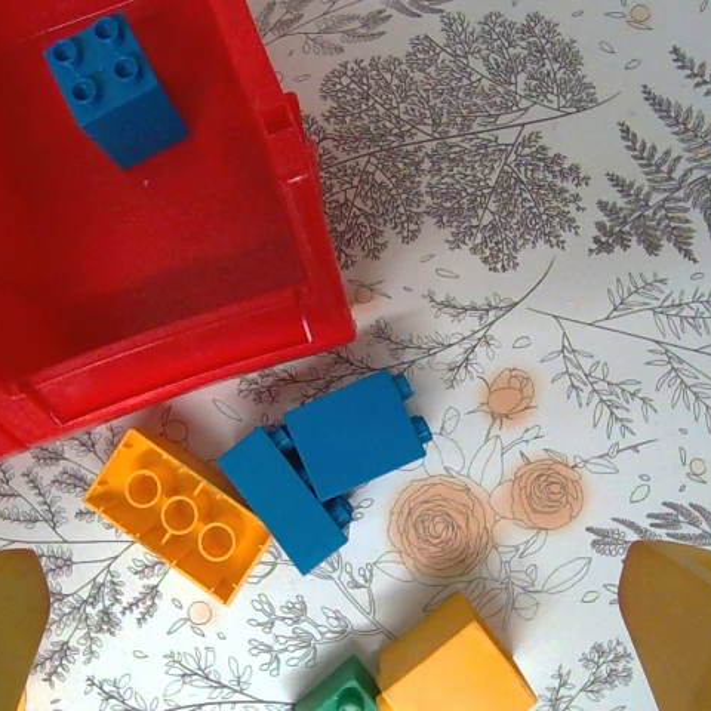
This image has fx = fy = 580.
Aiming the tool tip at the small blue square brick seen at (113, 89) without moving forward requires 7.3 centimetres to the left and 7.1 centimetres up.
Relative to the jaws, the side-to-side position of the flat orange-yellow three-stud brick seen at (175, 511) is 5.5 centimetres to the left.
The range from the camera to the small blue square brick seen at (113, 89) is 19.6 centimetres.
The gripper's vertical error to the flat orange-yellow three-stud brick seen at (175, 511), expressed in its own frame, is 6.6 centimetres down.
